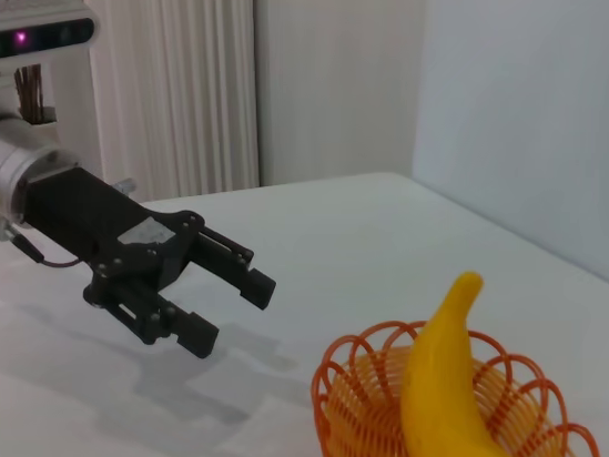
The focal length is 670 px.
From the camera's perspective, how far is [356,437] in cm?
36.7

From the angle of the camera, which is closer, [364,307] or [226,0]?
[364,307]

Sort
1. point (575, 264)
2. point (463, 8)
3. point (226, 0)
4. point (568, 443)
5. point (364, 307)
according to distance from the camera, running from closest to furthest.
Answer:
point (568, 443)
point (364, 307)
point (575, 264)
point (463, 8)
point (226, 0)

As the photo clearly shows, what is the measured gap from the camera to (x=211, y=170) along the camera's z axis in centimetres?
212.6

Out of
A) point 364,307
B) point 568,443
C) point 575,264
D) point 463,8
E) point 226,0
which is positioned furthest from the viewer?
point 226,0

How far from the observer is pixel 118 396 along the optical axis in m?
0.420

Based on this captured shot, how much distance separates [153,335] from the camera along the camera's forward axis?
34.9 centimetres

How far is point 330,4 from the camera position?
4.862ft

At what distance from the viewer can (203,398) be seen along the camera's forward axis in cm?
41.7

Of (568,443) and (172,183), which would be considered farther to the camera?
(172,183)

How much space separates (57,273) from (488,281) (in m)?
0.372

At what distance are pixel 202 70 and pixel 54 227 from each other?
164.5cm

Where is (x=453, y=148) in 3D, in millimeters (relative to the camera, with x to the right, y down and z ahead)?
(169, -92, 769)

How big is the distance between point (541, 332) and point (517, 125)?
0.816 feet

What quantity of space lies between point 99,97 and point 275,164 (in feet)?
1.780

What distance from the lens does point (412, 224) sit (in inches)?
27.38

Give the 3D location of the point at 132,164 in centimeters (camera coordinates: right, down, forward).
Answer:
(-52.3, -19.4, 204.4)

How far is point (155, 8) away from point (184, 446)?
5.531 feet

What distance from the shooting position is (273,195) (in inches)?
30.84

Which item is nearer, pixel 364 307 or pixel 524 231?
pixel 364 307

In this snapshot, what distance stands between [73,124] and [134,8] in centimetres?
57.4

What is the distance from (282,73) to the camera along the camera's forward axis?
1847 mm

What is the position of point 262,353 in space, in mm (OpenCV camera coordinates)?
(-29, 87, 466)
